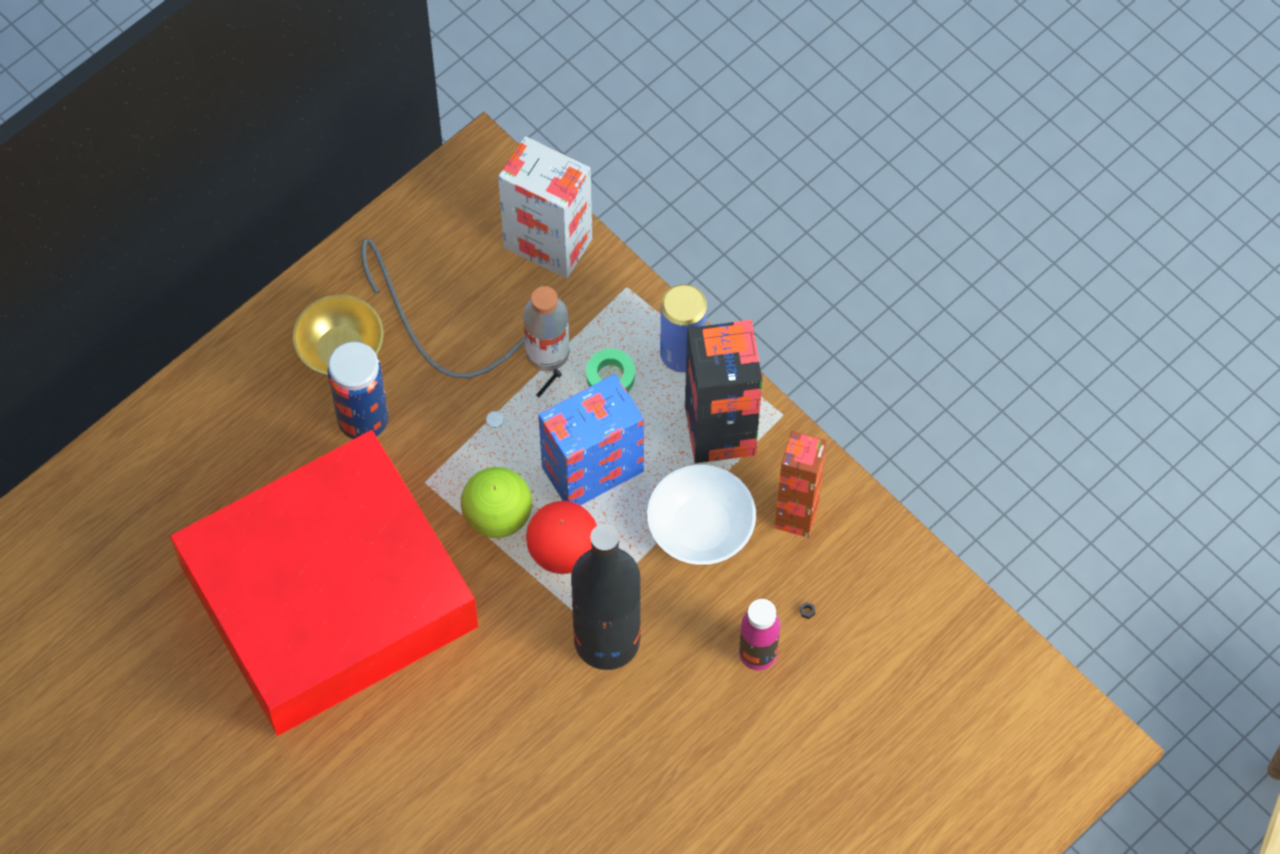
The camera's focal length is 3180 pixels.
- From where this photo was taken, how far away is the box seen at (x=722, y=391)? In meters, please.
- Roughly 3.56 m
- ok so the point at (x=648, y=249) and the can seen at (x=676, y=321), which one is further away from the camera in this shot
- The point at (x=648, y=249)
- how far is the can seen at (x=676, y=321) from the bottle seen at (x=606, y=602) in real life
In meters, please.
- Roughly 0.39 m
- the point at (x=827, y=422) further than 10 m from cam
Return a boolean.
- False
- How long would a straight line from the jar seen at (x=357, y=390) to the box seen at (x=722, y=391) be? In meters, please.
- Roughly 0.42 m
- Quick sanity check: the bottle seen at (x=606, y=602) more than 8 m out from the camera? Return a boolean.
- False
